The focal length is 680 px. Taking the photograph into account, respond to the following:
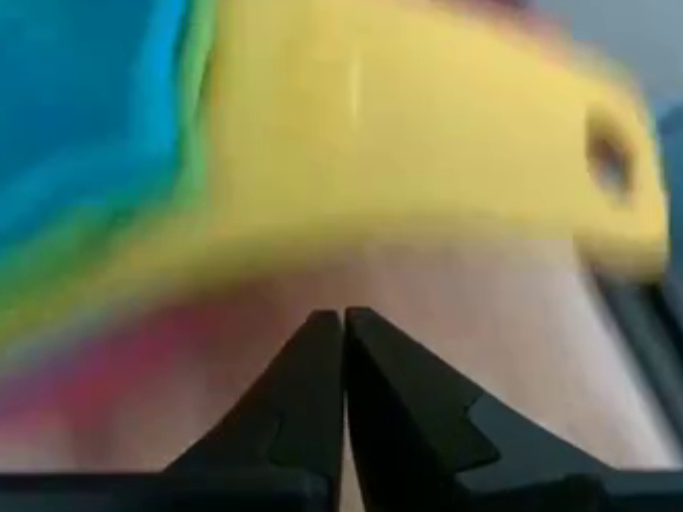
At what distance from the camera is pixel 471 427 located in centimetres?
6.8

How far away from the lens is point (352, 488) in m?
0.117

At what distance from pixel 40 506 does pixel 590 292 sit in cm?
12.2

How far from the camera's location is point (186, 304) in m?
0.121

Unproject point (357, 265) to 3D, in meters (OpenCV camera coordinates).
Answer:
(0.003, 0.002, 0.130)

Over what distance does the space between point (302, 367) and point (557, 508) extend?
0.141 ft

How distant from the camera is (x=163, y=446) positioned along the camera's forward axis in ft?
0.370

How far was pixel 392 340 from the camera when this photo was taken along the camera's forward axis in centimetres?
9.3

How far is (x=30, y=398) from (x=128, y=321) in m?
0.021

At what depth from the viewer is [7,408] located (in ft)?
0.359

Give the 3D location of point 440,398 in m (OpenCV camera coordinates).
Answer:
(0.010, 0.015, 0.075)

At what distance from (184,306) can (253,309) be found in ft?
0.041

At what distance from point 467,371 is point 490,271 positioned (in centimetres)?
2.1

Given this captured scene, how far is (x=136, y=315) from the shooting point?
118mm

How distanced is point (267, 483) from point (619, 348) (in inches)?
4.51

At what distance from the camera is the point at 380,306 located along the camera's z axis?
0.128 meters

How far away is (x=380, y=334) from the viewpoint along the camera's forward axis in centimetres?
9.4

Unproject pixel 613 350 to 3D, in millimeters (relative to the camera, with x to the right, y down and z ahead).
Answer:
(51, 18, 134)
